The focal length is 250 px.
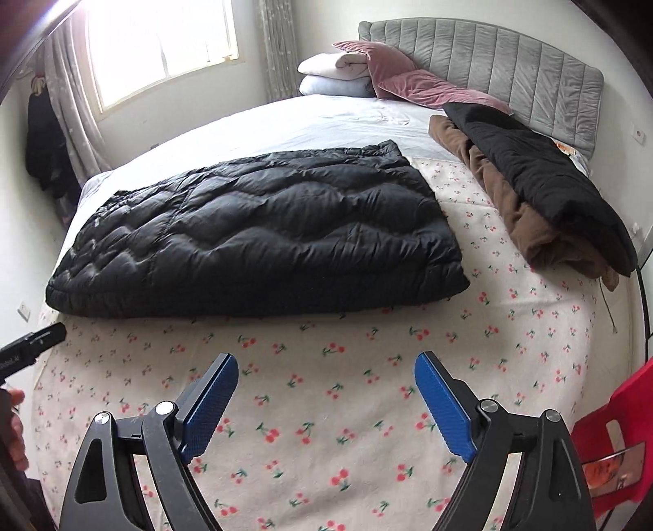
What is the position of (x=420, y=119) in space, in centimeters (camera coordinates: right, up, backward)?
(35.4, 62.0, -74.8)

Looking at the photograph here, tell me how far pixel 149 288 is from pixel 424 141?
0.71 meters

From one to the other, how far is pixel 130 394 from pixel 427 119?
3.648 ft

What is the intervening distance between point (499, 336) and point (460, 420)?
0.653ft

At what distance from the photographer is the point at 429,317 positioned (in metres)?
0.24

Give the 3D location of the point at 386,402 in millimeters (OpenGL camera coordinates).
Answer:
(49, -96, -186)

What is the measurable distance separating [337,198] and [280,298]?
0.11m

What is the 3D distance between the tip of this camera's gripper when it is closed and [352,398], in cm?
8.5

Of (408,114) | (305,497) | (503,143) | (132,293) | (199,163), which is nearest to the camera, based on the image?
(305,497)

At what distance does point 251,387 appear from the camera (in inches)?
7.82

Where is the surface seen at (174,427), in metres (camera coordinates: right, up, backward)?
(-0.049, -0.045, -0.061)

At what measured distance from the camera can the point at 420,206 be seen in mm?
242

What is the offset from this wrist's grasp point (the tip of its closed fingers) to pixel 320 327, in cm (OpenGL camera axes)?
(-0.7, -0.3, -10.8)

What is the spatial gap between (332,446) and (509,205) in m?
0.40

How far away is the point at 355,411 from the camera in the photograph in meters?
0.18

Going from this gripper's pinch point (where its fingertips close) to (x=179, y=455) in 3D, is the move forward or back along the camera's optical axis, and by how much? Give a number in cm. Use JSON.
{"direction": "back", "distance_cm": 7.9}

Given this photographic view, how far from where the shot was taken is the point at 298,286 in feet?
0.72

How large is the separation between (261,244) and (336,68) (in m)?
1.44

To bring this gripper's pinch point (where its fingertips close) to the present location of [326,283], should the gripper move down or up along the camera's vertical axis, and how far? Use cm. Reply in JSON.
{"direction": "up", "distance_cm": 3.8}

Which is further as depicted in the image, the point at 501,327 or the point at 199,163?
the point at 199,163

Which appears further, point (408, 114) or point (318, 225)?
point (408, 114)

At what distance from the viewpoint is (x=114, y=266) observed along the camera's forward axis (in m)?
0.22

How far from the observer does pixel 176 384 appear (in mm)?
198

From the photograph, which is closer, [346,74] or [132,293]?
[132,293]

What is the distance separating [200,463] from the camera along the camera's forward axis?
15.0 centimetres

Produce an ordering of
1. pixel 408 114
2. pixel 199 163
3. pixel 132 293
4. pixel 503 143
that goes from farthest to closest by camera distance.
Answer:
pixel 408 114 → pixel 199 163 → pixel 503 143 → pixel 132 293

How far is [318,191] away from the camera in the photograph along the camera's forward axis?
250 mm
